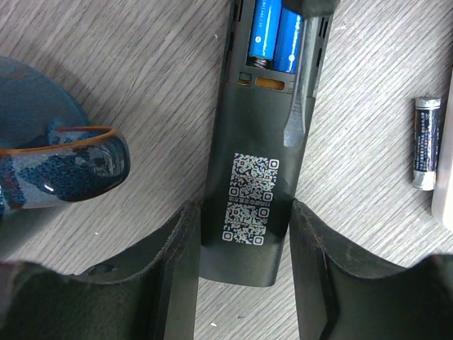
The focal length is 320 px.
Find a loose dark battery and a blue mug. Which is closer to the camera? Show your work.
Loose dark battery: pixel (426, 140), depth ≈ 14.1 cm
Blue mug: pixel (56, 166), depth ≈ 7.2 cm
Compare the depths: 7.2 < 14.1
Closer: blue mug
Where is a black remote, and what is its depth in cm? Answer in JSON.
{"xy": [250, 145], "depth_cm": 13.1}
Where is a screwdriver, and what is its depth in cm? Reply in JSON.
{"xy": [297, 92], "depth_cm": 12.5}
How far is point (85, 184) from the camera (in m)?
0.076
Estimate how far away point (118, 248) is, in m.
0.155
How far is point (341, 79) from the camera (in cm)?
13.9
